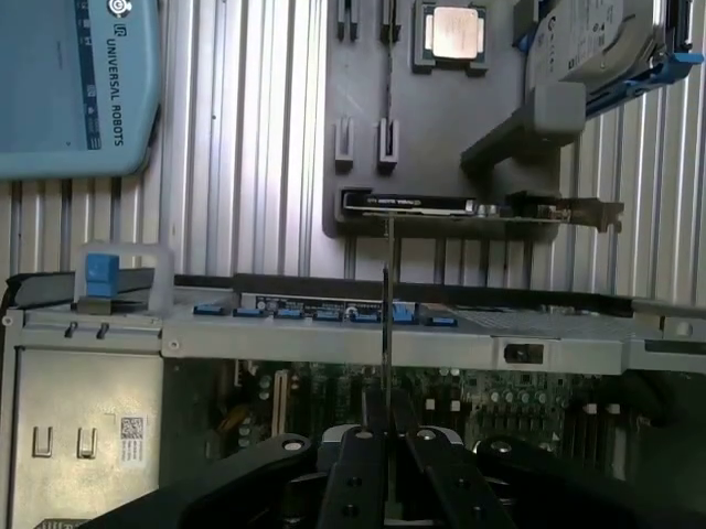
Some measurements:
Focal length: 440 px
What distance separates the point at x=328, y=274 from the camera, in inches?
15 inches

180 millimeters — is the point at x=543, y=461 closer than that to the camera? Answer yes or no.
yes

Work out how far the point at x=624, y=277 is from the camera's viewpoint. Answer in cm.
40 centimeters

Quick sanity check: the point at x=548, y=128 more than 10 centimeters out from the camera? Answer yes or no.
yes

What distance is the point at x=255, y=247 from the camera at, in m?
0.37 meters

